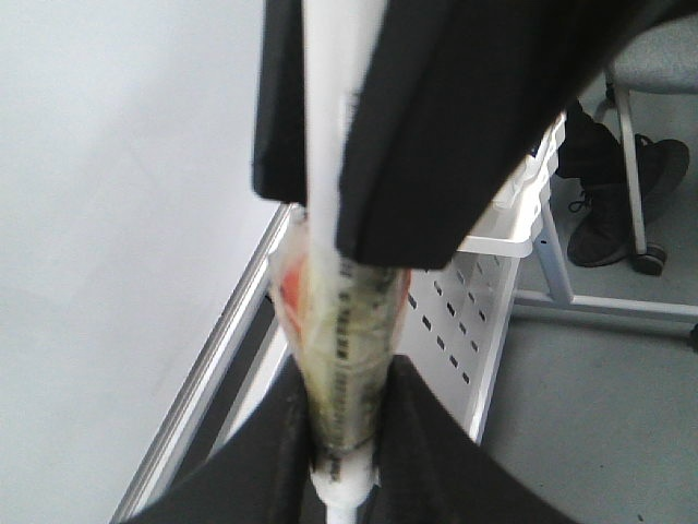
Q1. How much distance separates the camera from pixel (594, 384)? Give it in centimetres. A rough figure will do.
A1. 97 cm

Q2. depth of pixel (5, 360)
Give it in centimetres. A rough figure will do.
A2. 20 cm

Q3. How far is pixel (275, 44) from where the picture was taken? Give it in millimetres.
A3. 72 mm

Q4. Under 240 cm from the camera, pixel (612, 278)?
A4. yes

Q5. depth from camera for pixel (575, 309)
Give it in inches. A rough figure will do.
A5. 40 in

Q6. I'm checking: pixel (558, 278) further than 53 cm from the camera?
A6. yes

